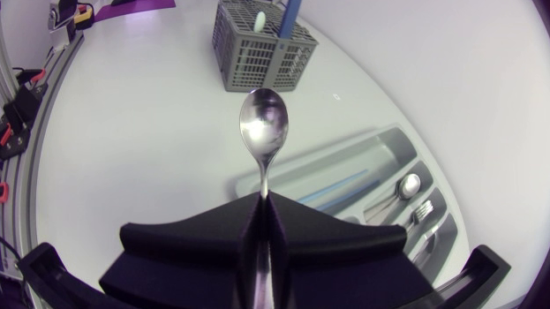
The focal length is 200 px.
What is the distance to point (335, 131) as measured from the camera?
1.215 ft

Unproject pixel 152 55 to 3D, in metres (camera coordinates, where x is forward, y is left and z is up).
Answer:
(0.340, 0.268, 0.215)

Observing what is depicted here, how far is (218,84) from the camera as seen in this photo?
0.34m

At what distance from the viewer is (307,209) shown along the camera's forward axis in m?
0.07

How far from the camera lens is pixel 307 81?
439 mm

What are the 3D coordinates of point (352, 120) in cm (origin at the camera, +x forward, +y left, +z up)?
(40.8, -16.9, 7.2)

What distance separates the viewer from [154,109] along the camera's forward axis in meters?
0.27

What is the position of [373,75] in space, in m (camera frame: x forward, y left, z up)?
(0.600, -0.348, 0.269)

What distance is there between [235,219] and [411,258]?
1.053 feet

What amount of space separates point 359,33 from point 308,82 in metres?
0.38

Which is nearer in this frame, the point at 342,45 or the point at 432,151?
the point at 432,151

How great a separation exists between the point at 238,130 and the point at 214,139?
0.04m

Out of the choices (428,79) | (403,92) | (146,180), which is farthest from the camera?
(403,92)

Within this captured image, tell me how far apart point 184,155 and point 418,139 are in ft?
1.96

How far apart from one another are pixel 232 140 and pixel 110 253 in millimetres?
228

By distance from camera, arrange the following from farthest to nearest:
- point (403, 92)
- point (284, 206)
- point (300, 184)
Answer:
point (403, 92) → point (300, 184) → point (284, 206)

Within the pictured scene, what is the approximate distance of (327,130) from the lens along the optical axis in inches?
14.32

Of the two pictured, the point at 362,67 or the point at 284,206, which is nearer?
the point at 284,206

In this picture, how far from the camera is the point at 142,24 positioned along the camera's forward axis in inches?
16.02

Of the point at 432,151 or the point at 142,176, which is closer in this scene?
the point at 142,176

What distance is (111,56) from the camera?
0.30 m

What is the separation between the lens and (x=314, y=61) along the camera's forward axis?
1.704 ft

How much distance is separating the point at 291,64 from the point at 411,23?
46.3 centimetres
